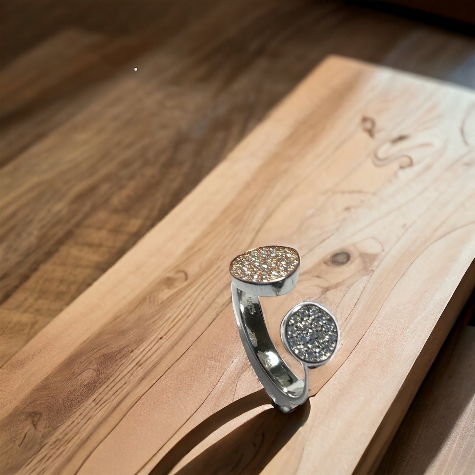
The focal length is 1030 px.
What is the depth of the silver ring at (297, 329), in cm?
15.5
